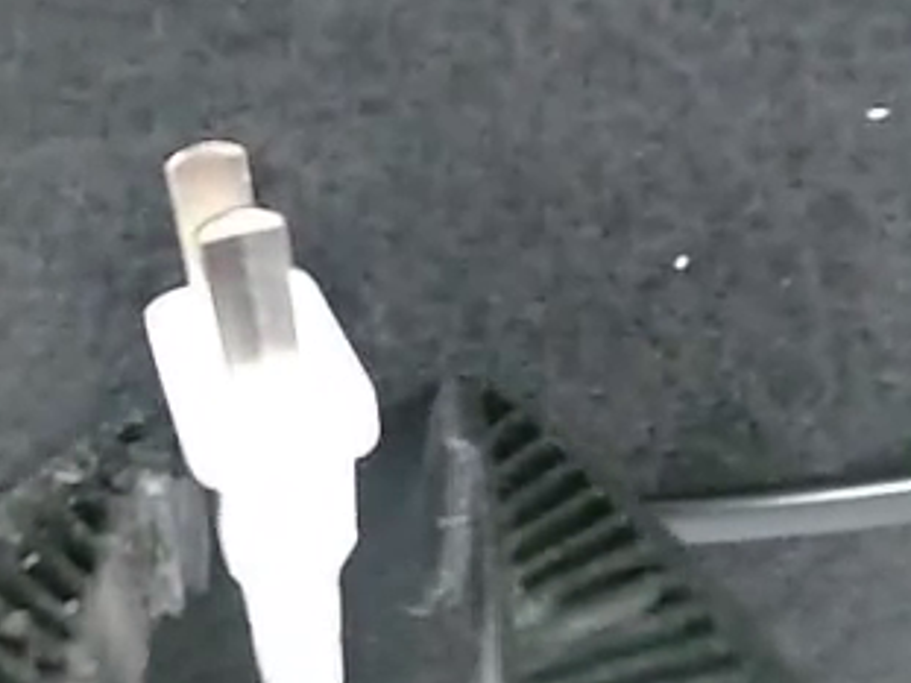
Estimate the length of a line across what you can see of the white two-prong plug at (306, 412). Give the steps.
Physical size ≈ 1.6 cm
Endpoints: (182, 455), (374, 390)
Size in pixels = √((374 − 182)² + (455 − 390)²) = 203 px
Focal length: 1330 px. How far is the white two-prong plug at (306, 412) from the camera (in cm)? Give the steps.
Distance from the camera = focal length × physical size / size in pixels = 1330 × 1.6 / 203 = 10.5 cm
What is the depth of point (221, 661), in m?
0.127
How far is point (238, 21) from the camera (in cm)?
10.3
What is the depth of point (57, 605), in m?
0.098
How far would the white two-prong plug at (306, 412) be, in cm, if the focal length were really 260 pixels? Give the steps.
Distance from the camera = focal length × physical size / size in pixels = 260 × 1.6 / 203 = 2.0 cm
